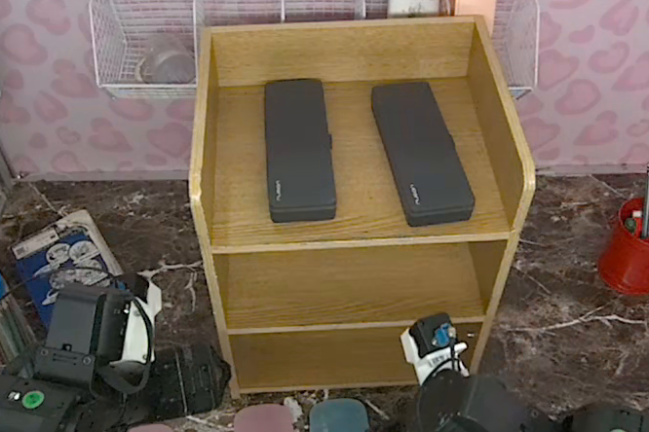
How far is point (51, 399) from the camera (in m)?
0.538
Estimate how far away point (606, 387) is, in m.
0.982
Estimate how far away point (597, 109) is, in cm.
118.1
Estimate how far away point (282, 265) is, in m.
0.902
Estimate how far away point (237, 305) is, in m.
0.864
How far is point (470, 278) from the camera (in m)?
0.885
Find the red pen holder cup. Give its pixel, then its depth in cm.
(640, 248), 102.7 cm
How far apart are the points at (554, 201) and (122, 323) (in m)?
0.811
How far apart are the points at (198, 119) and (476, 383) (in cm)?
39.2
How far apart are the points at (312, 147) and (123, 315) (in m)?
0.284
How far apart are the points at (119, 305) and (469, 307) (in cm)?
41.7
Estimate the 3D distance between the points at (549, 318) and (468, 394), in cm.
60.4
